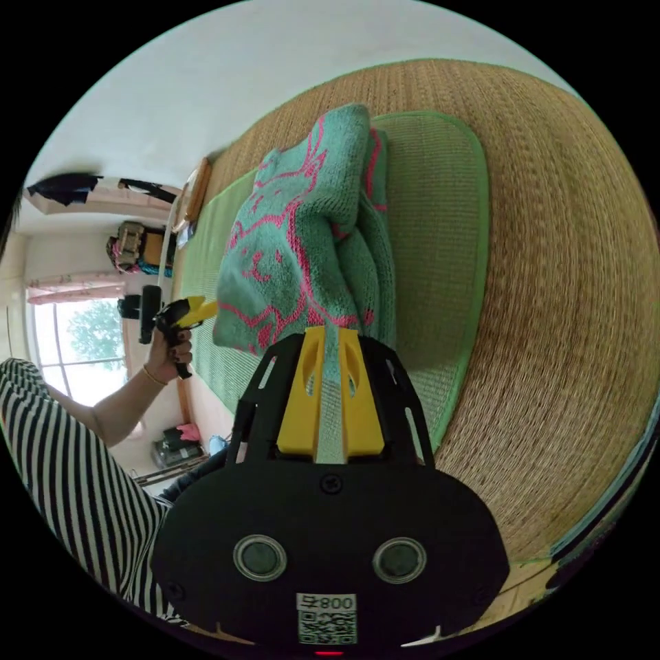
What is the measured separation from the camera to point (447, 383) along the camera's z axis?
0.640 feet

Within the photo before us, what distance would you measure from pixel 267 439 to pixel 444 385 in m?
0.205

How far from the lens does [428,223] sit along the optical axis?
19.3 centimetres

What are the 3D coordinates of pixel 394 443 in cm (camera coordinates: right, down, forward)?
(2.2, 3.8, 6.1)

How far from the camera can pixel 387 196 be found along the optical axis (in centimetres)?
21.7

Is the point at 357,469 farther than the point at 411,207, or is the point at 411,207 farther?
the point at 411,207

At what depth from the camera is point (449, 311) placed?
190 millimetres

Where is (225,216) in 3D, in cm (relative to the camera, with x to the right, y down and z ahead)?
(-34.5, -38.2, 49.4)

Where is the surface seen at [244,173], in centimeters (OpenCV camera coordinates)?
(-27.4, -50.3, 43.5)

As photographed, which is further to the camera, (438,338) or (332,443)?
(332,443)

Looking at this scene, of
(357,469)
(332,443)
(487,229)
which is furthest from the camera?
(332,443)

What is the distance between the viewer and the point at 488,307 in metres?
0.167

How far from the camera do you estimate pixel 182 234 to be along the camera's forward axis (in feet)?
2.527

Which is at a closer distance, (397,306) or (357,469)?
(357,469)

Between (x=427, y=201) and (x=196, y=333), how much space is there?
81.5 cm

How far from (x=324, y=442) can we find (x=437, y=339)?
9.76 inches

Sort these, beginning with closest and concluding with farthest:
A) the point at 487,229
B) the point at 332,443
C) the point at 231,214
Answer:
the point at 487,229 < the point at 332,443 < the point at 231,214

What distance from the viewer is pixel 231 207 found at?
18.47 inches

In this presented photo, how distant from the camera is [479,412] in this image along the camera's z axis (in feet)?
0.564

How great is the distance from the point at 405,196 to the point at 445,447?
1.067 ft

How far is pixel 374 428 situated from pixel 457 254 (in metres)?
0.210

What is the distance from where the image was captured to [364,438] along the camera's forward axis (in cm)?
6.3

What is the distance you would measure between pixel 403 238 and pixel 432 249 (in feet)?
0.129
